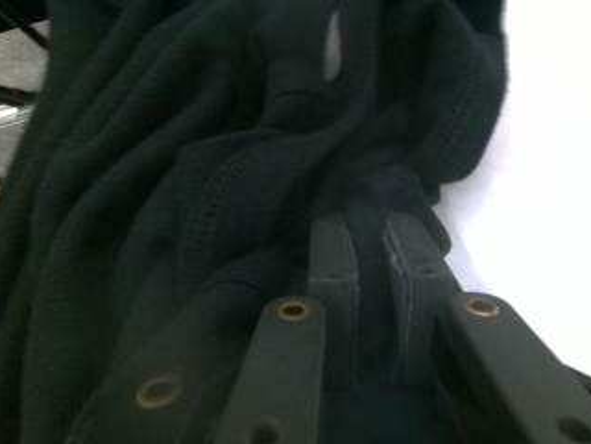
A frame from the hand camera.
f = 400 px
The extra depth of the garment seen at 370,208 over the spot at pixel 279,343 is 4.1 centimetres.
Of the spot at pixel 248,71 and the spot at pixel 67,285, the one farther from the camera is the spot at pixel 248,71.
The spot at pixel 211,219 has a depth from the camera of 9.2 centimetres.
